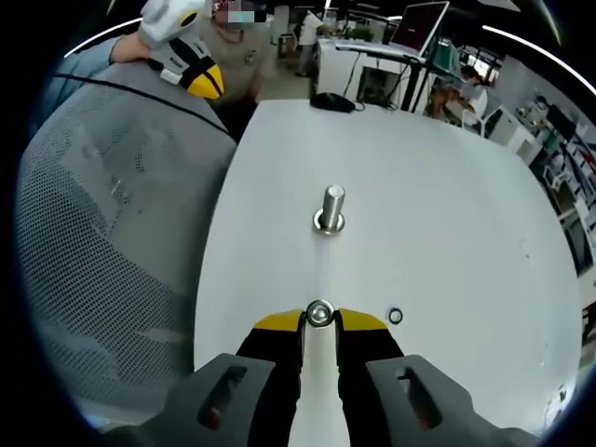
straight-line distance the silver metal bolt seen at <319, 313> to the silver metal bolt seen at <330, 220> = 11.3cm
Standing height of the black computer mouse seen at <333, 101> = 3.2cm
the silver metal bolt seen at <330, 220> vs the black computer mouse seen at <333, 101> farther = the black computer mouse
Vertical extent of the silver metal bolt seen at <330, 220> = 6.9cm
